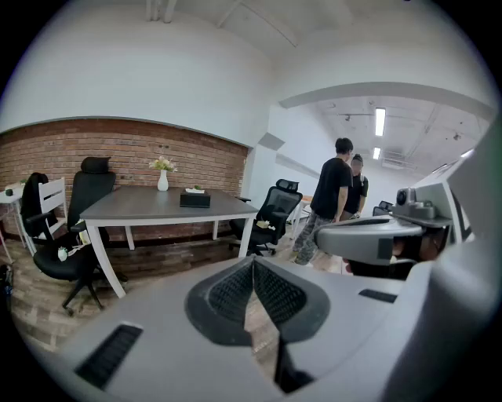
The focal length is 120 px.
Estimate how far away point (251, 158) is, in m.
1.64
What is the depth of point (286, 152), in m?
2.02
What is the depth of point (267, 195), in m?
1.76
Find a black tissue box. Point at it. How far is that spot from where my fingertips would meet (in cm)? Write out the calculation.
Where the fingertips would meet: at (259, 255), depth ≈ 11.0 cm
Black tissue box: at (196, 200), depth ≈ 76.7 cm
Ahead = object depth - fingertip depth = 76.7 - 11.0 = 65.7 cm
Right of the fingertips ≈ -38.6 cm
Down from the fingertips ≈ -6.0 cm
Distance = √(ahead² + right² + down²) = √(65.7² + (-38.6)² + (-6.0)²) = 76.4 cm
